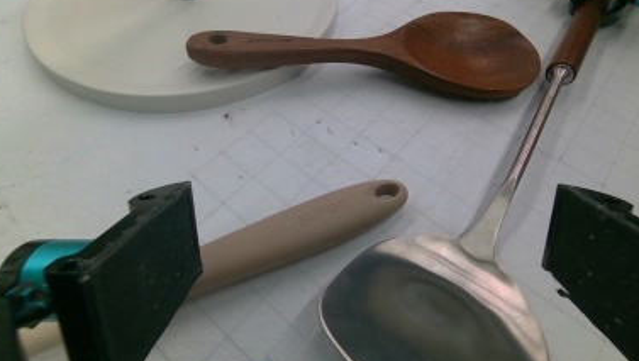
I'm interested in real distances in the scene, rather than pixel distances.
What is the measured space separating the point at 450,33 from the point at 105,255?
0.241 metres

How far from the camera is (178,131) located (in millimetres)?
206

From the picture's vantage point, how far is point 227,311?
0.154 metres

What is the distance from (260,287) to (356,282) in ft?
0.137

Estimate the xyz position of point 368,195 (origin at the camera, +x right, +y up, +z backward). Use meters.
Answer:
(0.023, -0.007, -0.167)

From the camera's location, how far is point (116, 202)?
7.12 inches

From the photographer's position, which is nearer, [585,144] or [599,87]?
[585,144]

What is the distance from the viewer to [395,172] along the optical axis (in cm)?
19.2

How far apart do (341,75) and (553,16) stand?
0.182 meters

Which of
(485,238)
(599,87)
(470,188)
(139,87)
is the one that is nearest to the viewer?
(485,238)

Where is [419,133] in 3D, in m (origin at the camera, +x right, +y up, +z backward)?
(0.057, 0.027, -0.207)

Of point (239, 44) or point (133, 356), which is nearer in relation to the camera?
point (133, 356)

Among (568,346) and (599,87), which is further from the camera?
(599,87)

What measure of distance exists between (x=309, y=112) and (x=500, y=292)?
0.135m

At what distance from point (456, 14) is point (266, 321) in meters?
0.223

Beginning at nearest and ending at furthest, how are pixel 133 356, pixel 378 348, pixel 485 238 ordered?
pixel 133 356
pixel 378 348
pixel 485 238

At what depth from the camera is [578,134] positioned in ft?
0.682

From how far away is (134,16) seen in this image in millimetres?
246

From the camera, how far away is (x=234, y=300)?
0.511 feet

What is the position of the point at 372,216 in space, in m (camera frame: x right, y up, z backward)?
(0.024, -0.016, -0.164)

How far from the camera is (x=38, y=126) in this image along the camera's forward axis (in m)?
0.207

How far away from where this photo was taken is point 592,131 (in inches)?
8.26

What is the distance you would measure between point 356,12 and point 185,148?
162 millimetres
